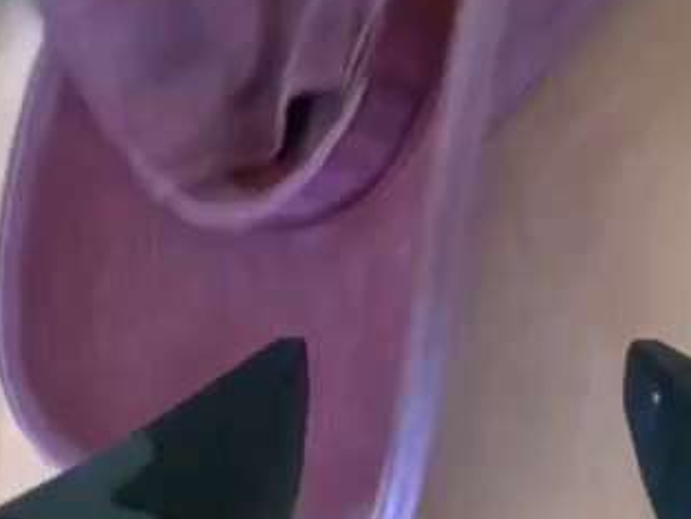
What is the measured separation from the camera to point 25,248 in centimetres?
20.2

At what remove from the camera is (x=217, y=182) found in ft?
0.693

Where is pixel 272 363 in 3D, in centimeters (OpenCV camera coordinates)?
(-0.9, 1.3, 9.2)

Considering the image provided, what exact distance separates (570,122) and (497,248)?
1.39 inches

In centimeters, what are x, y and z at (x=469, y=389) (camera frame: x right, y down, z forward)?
(2.7, 2.9, 15.6)

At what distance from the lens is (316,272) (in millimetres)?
191

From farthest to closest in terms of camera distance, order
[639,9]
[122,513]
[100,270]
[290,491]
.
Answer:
[100,270] → [639,9] → [290,491] → [122,513]

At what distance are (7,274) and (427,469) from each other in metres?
0.122

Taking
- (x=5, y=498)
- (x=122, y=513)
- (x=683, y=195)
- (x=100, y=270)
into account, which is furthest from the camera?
(x=5, y=498)

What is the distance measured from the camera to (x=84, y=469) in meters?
0.068

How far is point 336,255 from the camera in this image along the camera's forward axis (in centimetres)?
18.9

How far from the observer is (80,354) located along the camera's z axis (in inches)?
7.73

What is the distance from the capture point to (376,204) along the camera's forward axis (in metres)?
0.187

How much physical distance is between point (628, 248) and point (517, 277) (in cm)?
2.5

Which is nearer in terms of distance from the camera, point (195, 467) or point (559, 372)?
point (195, 467)

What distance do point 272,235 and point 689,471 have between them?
137 millimetres

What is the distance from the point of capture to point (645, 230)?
14.6 centimetres

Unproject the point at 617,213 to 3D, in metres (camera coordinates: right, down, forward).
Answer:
(0.059, -0.010, 0.151)

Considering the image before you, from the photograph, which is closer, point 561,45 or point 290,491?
point 290,491

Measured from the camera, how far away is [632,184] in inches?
5.98

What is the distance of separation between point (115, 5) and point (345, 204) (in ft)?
0.287

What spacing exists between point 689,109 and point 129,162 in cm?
15.3

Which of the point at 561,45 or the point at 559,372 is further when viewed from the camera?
the point at 561,45
